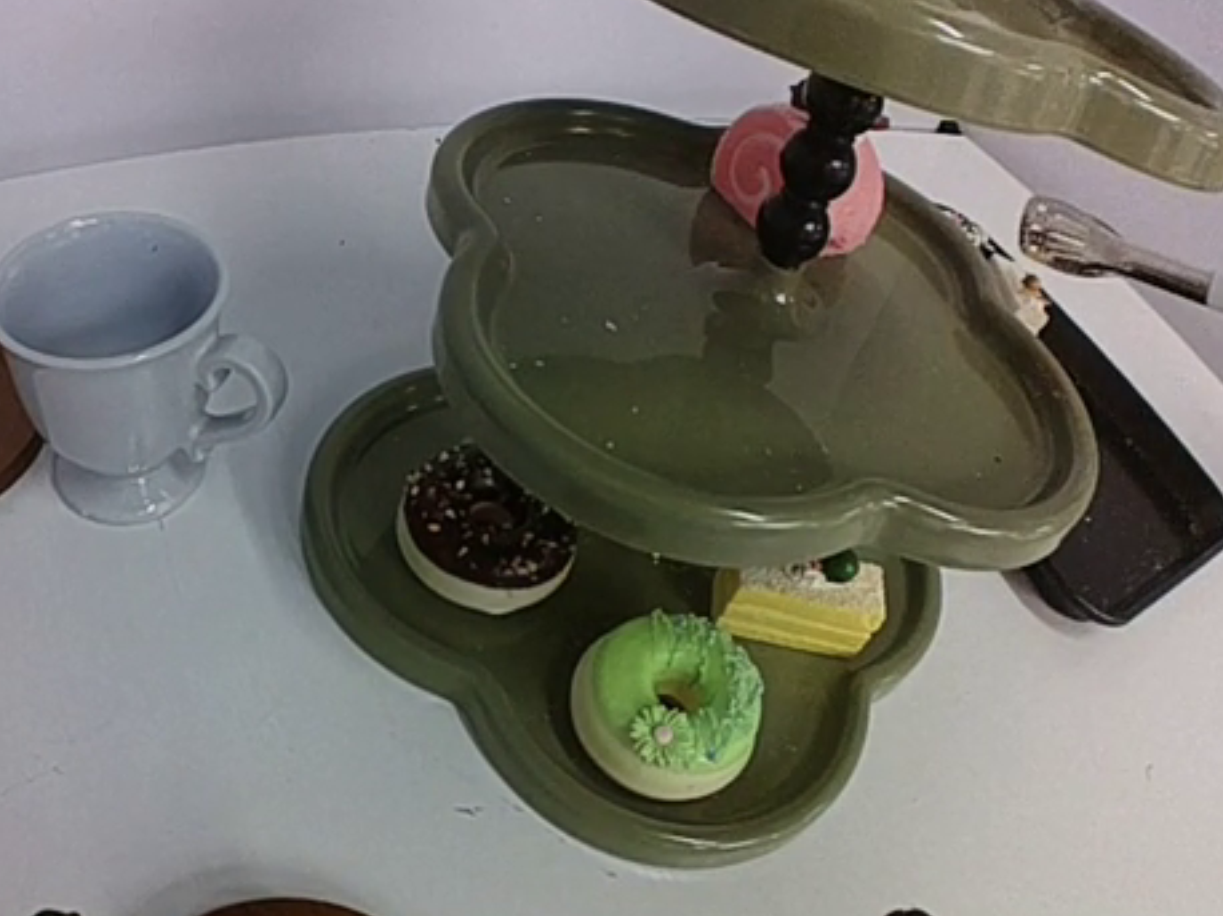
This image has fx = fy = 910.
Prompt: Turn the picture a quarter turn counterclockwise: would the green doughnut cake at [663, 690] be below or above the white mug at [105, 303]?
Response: Above.

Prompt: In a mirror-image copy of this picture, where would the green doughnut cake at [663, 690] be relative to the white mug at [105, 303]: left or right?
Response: Left.

